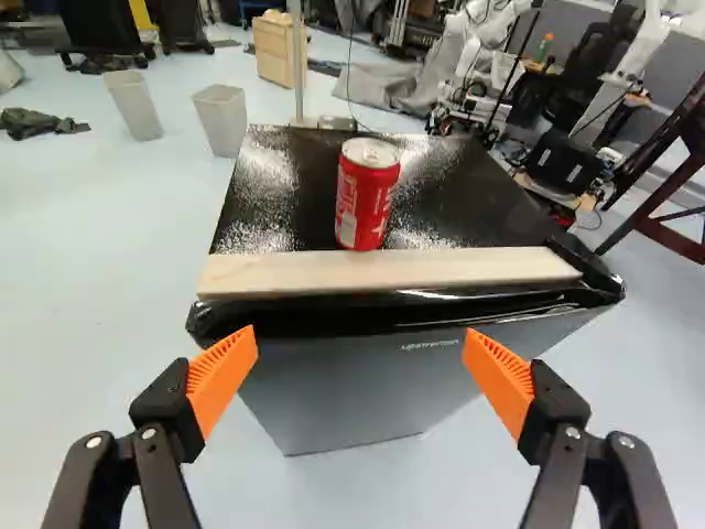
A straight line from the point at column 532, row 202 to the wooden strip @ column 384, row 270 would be 12 inches long.
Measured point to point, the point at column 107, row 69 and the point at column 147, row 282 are 131 inches apart.
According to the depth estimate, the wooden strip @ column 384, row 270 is 11 inches from the camera.
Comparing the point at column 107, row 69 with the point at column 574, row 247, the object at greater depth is the point at column 107, row 69.
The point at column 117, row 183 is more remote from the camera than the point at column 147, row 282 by 17 inches.
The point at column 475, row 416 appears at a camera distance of 39 inches.
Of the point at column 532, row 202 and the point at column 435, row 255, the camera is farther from the point at column 532, row 202.
